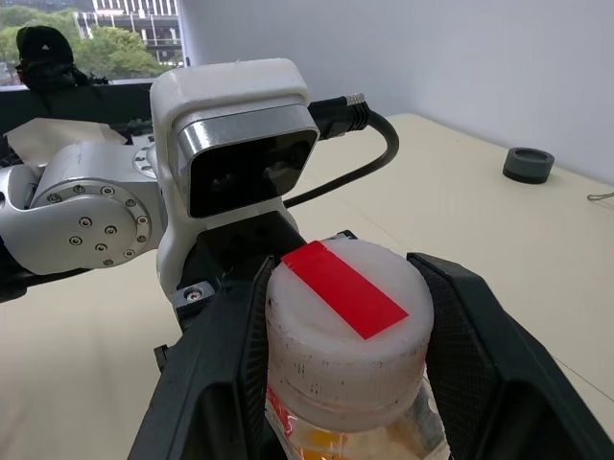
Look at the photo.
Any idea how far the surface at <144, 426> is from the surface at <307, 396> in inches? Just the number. 1.5
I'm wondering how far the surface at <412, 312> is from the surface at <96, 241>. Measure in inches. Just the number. 6.7
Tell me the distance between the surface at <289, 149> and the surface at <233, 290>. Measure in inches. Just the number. 2.4
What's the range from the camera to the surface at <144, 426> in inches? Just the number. 2.2
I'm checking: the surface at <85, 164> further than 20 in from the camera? No
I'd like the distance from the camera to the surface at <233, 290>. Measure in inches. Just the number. 2.9
